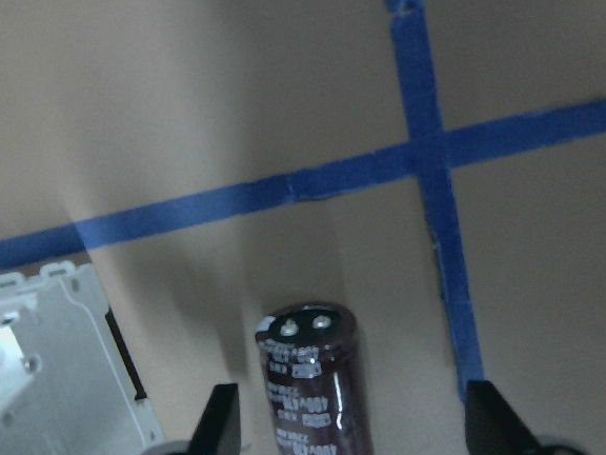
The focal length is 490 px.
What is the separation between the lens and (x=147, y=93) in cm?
14.2

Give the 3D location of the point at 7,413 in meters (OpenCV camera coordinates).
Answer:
(-0.068, 0.043, 0.113)

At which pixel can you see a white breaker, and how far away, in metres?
(35, 384), 0.123 metres

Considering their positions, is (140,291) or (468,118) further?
(140,291)

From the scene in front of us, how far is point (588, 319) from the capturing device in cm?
15.6

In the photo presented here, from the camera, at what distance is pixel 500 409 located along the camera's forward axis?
0.13 m

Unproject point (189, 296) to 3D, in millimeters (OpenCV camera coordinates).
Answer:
(-37, 23, 161)

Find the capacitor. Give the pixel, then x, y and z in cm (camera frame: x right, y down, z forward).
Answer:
(316, 390), at (0.4, 4.5, 13.4)

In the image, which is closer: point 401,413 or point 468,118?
point 468,118

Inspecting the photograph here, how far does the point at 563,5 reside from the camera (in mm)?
129

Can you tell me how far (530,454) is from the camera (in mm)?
109

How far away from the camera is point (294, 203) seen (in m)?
0.15

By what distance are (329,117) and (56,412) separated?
4.26 inches

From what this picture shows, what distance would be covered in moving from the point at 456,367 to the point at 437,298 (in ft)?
0.09

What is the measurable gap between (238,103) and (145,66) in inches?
1.11

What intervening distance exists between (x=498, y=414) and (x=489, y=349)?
3.6 centimetres

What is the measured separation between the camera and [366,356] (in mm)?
164

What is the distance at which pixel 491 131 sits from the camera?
0.14 m

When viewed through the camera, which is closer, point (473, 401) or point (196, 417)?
point (473, 401)
